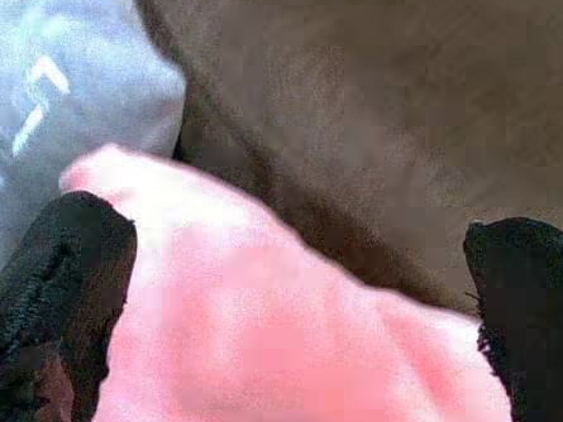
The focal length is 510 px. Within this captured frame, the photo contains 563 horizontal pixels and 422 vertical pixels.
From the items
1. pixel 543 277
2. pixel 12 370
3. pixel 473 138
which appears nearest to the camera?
pixel 12 370

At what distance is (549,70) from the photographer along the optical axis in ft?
0.78

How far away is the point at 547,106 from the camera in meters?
0.22

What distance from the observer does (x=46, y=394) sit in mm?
64

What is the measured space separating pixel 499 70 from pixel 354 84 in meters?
0.07

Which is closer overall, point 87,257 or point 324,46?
point 87,257

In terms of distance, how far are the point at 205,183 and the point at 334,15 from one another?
110 millimetres

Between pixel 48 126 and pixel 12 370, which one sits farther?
pixel 48 126

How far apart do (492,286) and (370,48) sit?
0.17m

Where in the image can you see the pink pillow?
(289, 364)

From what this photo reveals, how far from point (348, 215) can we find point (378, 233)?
0.01m

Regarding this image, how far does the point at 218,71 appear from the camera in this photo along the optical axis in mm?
267

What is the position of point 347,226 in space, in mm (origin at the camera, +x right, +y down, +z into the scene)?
(28, 7, 225)

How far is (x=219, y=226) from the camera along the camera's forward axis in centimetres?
20.2

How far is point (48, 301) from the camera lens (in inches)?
2.60

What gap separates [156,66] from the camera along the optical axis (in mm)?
240

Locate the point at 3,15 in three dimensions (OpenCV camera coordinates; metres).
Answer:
(-0.155, -0.109, 0.276)

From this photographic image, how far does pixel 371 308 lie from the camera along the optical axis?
18.3 cm
